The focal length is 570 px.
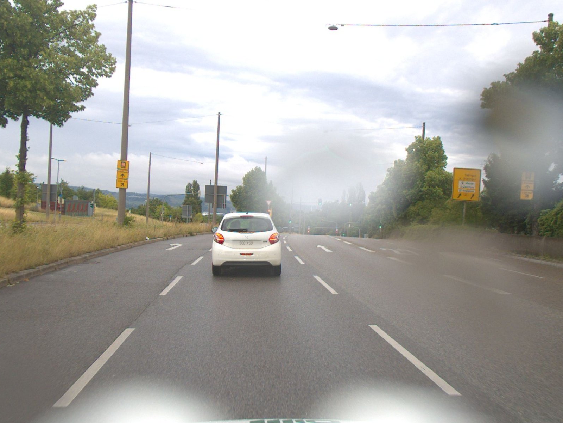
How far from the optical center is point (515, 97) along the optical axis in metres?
25.6

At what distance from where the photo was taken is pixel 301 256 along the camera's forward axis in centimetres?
1987

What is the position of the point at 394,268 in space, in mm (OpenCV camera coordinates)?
(3151, 1512, 15900)

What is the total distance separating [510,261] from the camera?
2271 cm

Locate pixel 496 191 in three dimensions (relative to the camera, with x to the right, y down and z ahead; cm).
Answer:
(1192, -103, 3182)

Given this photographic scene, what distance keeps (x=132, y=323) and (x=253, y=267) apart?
514 cm

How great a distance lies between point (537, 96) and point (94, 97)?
1898 centimetres

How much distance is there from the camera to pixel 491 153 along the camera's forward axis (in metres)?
34.7

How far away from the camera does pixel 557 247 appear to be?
2278 cm

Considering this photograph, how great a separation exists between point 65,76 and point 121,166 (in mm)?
11290

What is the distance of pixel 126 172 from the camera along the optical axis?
95.3 feet

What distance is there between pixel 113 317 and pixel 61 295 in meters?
2.60

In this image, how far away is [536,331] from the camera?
7.73 metres

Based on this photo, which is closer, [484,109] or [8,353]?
[8,353]

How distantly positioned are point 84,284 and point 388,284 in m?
6.37

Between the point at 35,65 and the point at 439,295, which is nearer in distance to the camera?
the point at 439,295

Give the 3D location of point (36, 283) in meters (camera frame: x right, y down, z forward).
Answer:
(-5.12, 1.43, 11.75)

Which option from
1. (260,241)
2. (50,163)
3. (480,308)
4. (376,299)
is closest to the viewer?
(480,308)

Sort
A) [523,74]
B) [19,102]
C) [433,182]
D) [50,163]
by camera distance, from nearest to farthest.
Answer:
[19,102] < [523,74] < [433,182] < [50,163]

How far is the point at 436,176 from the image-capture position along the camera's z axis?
169 feet

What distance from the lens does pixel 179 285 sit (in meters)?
11.7

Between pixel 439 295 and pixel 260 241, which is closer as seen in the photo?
pixel 439 295

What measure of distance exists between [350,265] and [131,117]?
1694 cm
